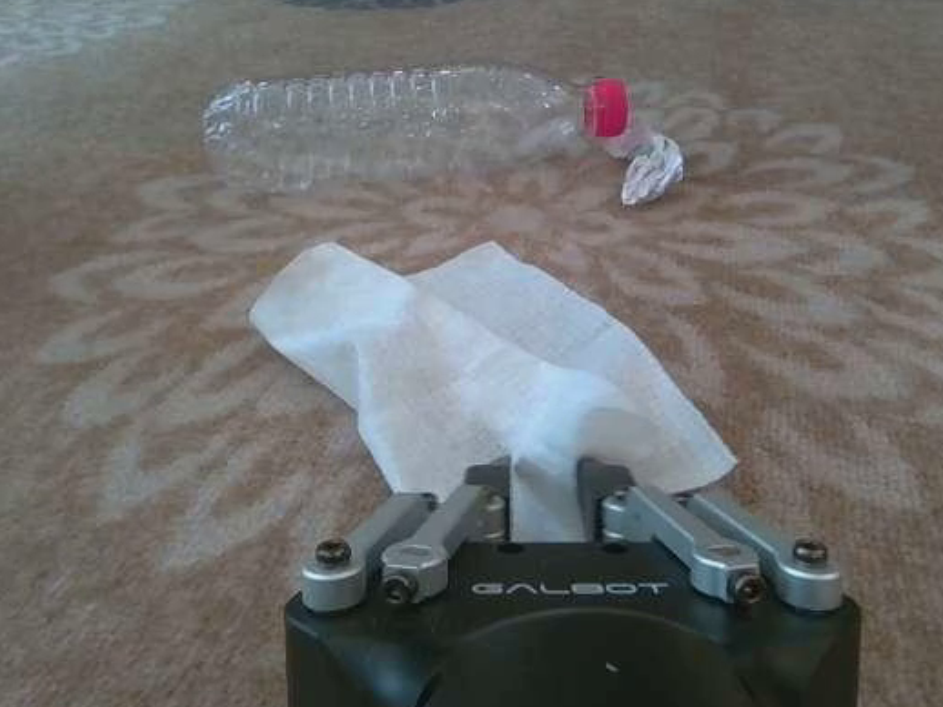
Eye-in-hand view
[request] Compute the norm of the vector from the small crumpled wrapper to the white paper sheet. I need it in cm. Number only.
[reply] 17.1
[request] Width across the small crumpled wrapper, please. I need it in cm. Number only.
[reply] 2.6
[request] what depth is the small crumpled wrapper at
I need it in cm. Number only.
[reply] 38.4
